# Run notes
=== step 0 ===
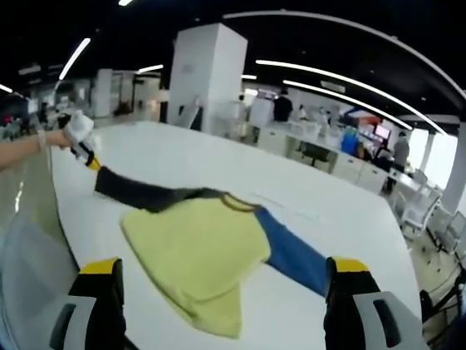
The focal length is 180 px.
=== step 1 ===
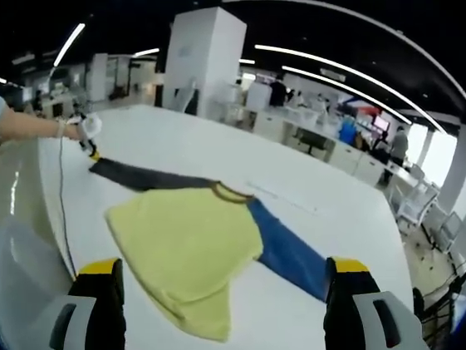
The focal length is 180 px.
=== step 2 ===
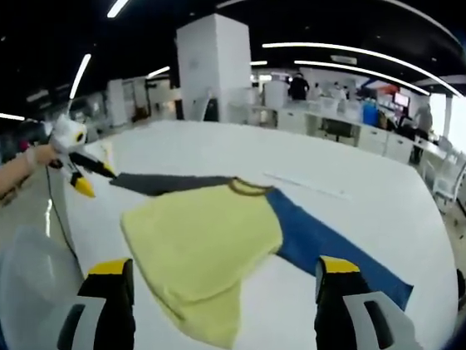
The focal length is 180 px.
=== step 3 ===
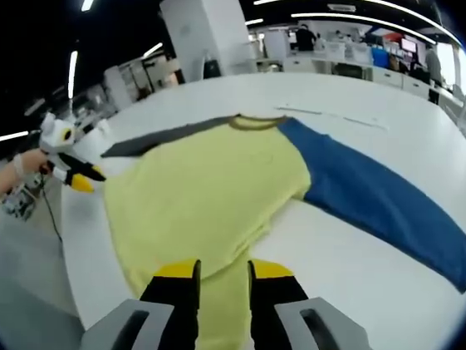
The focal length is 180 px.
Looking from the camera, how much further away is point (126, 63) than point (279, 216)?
Depth difference is 4.10 m.
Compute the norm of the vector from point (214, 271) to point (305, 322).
Just about 0.10 m.
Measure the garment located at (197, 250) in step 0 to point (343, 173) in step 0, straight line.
It comes to 2.30 m.
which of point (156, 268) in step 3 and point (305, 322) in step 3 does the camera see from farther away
Point (156, 268) in step 3 sits farther back.
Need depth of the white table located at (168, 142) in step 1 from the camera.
0.81 m, roughly.
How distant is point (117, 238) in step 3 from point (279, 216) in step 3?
Around 0.21 m.
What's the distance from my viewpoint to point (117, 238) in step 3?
About 0.19 m from the camera.
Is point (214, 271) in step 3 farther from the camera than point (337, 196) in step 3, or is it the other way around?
Farther: point (337, 196) in step 3
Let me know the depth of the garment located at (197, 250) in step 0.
It's 0.36 m away.
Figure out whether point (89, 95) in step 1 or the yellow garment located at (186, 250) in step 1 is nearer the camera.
The yellow garment located at (186, 250) in step 1 is closest.
